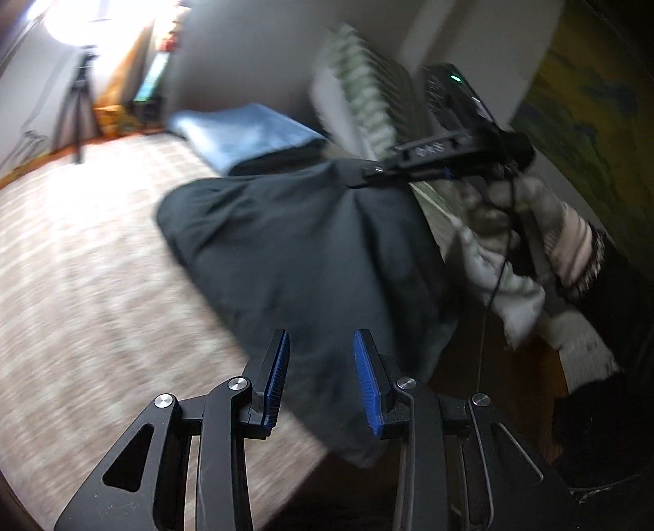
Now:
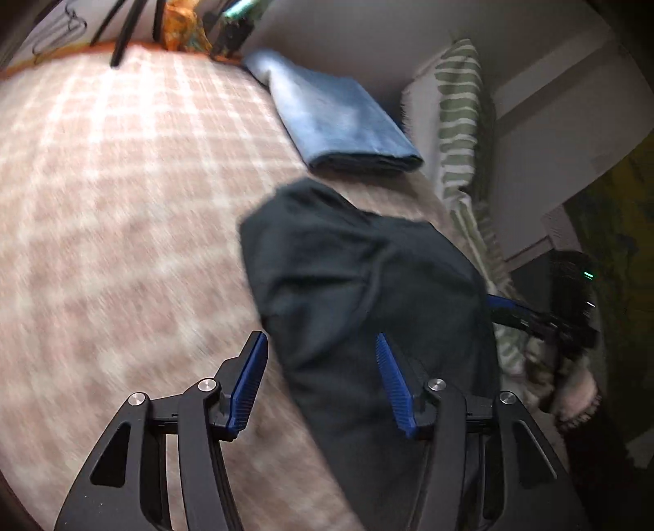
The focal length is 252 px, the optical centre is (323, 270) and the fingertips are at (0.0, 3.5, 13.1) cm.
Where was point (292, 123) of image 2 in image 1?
[207, 155]
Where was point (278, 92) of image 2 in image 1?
[192, 138]
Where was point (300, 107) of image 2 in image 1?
[210, 142]
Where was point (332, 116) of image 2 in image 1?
[238, 138]
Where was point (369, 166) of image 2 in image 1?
[280, 161]
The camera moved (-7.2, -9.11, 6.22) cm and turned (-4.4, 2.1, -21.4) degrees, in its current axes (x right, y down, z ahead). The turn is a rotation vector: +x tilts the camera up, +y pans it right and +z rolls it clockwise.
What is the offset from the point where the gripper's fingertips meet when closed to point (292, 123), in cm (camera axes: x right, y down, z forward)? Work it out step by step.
In image 1: (207, 155)
Lens distortion: too large to triangulate
Depth by eye ≈ 23.1 cm
Right of the camera ≈ -3.2 cm
Down from the camera ≈ -15.5 cm
From the fingertips = (right, down, depth) - fingertips = (-3.2, -15.5, 23.1) - (0.0, 3.5, 13.1) = (-3.2, -19.0, 10.0) cm
Is that point where the fingertips would close? no
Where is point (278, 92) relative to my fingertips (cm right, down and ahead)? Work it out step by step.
In image 1: (192, 138)
Lens distortion: too large to triangulate
Depth by eye ≈ 23.5 cm
Right of the camera ≈ -5.2 cm
Down from the camera ≈ -20.7 cm
From the fingertips = (right, down, depth) - fingertips = (-5.2, -20.7, 23.5) - (0.0, 3.5, 13.1) = (-5.2, -24.2, 10.4) cm
Is that point where the fingertips would close? no
